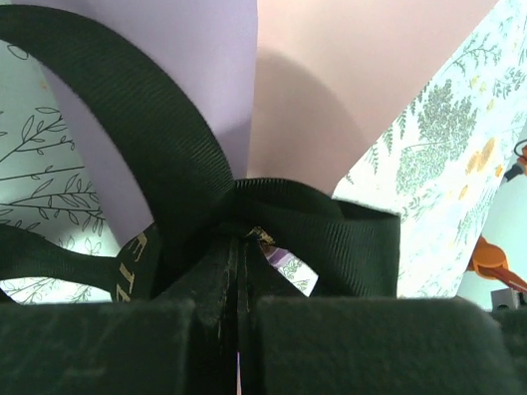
(1) Hooking the black ribbon at pixel x=350, y=241 and towing it leftward across the picture would take it which way, away from the centre or toward the centre?
Solution: Toward the centre.
(2) To look directly at the lilac paper at pixel x=156, y=2, should a person facing the camera head-on turn left or right?
Solution: Right.
(3) In a left-to-right scan of the image, is the lilac paper at pixel x=156, y=2 met before or after the midpoint?
Solution: Before.
(4) Trimming one side off the image so that the black ribbon at pixel x=350, y=241 stays in, which side goes, the right or left?
Solution: Left.
